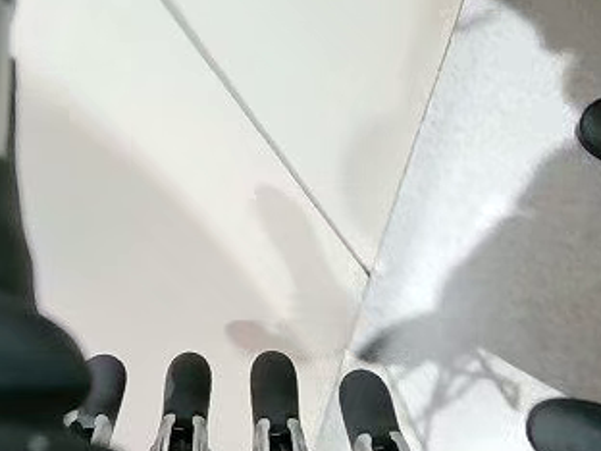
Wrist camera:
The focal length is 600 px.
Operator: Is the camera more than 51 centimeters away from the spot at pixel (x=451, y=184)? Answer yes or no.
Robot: yes
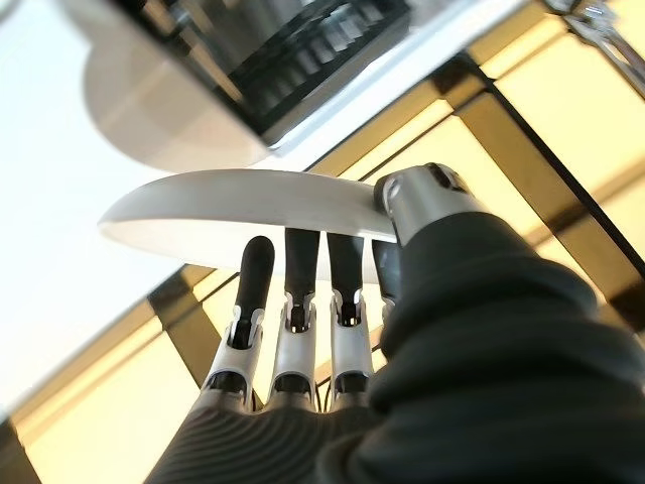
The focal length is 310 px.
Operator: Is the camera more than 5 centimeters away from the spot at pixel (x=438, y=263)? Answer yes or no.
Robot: yes
